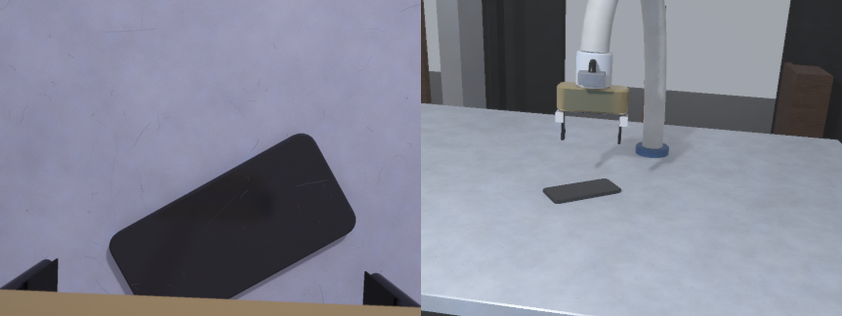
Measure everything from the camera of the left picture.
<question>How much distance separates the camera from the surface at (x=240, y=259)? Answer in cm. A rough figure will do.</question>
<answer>Roughly 23 centimetres.</answer>
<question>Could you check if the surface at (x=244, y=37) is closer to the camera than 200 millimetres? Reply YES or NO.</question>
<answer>NO.</answer>
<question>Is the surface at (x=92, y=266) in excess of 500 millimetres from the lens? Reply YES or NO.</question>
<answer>NO.</answer>
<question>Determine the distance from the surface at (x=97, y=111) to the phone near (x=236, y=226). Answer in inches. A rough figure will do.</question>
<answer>Roughly 5 inches.</answer>
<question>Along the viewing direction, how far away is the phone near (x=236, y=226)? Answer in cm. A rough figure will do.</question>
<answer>Roughly 23 centimetres.</answer>
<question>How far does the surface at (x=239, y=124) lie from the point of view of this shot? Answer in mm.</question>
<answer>Roughly 239 millimetres.</answer>
